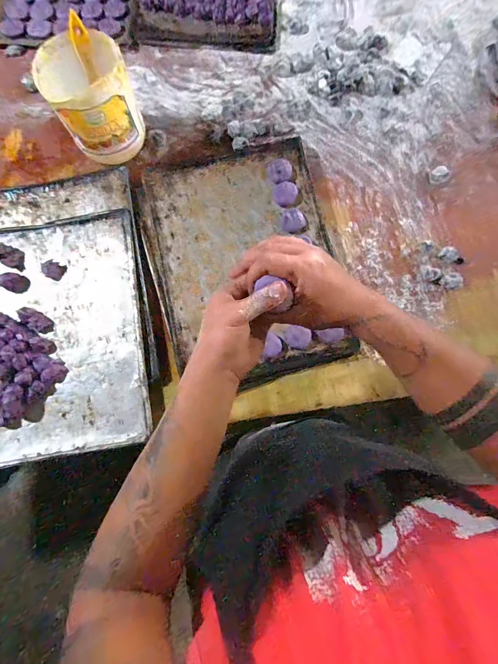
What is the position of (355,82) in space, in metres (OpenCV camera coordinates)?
(0.235, -0.556, 0.686)

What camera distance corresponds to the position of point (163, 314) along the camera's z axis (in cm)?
60.6

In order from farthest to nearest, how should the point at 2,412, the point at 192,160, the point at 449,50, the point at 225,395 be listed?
1. the point at 449,50
2. the point at 192,160
3. the point at 2,412
4. the point at 225,395

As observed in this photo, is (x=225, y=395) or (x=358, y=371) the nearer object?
(x=225, y=395)

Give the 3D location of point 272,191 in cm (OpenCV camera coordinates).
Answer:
(4.7, -28.3, 62.7)

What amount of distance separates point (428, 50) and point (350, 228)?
1.638 ft

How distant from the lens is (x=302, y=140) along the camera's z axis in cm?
68.0

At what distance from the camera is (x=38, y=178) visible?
0.651 metres

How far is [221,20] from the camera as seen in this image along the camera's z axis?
703 millimetres

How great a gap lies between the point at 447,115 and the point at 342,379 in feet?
2.118

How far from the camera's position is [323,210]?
2.207ft

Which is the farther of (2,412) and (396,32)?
(396,32)

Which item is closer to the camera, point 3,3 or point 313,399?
point 313,399

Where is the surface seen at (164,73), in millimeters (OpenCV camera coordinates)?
(-196, -601, 701)

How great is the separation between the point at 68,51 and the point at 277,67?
0.440 m

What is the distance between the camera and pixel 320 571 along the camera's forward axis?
21.8cm

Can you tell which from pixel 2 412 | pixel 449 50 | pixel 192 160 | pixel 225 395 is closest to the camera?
pixel 225 395

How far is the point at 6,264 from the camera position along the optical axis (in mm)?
592

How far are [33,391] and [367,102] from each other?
2.982 ft

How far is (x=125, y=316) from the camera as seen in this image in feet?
1.951

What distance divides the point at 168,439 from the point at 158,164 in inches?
21.94

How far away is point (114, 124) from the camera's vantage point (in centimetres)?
55.7

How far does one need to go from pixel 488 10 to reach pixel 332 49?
16.89 inches
